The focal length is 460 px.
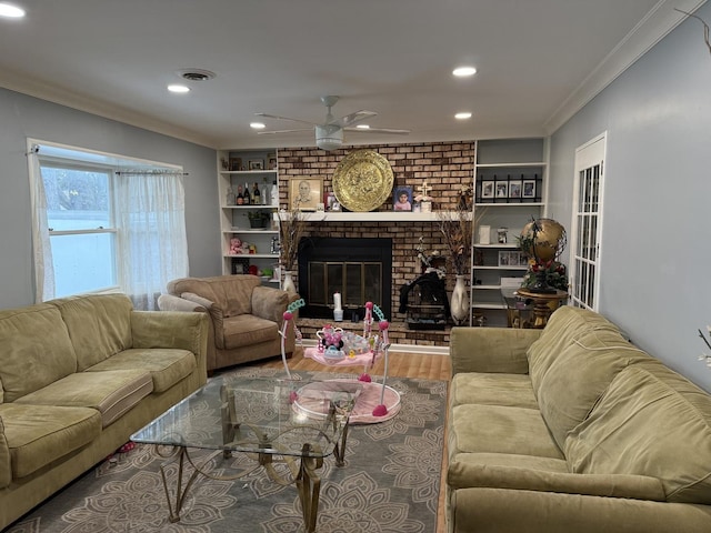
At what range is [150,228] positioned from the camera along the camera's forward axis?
4.55 metres

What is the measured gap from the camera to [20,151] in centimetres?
312

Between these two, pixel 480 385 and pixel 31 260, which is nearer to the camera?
pixel 480 385

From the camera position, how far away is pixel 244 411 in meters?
2.62

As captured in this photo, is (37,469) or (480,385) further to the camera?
(480,385)

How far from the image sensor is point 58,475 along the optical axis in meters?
2.32

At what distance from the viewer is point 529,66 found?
9.36 feet

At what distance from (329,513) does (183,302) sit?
2.48 meters

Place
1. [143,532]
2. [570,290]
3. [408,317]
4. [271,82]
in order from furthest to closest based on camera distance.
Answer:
[408,317]
[570,290]
[271,82]
[143,532]

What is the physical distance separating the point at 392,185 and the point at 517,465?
396 centimetres

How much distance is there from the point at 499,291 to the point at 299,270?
2.44 metres

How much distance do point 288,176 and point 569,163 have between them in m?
3.20

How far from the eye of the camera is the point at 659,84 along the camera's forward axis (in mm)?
2219

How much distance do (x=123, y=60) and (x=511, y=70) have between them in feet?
7.81

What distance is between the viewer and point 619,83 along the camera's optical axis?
274 cm

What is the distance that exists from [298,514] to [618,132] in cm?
277

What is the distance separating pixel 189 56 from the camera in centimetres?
263

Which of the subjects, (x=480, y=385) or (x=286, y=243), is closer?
(x=480, y=385)

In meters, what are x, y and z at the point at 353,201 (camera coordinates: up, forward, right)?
(0.77, 5.41, -0.02)

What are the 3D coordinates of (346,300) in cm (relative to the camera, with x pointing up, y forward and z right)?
(-42, 569, -12)

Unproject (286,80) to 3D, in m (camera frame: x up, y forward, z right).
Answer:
(1.26, 3.11, -0.47)

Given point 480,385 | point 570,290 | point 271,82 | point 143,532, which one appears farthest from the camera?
point 570,290

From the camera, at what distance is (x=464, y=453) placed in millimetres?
1944
